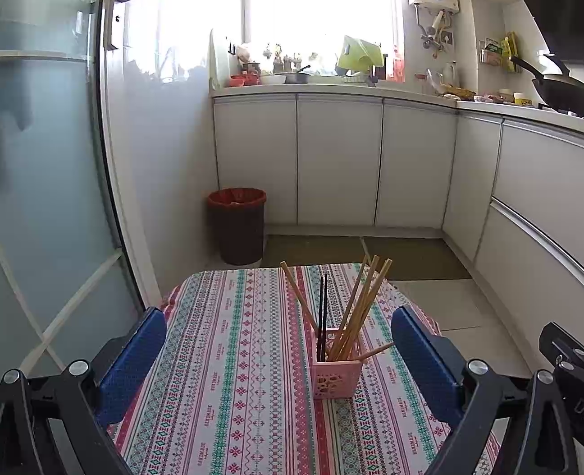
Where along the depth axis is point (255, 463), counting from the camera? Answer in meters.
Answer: 0.295
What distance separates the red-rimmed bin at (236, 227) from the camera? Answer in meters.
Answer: 1.158
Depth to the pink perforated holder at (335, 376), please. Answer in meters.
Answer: 0.373
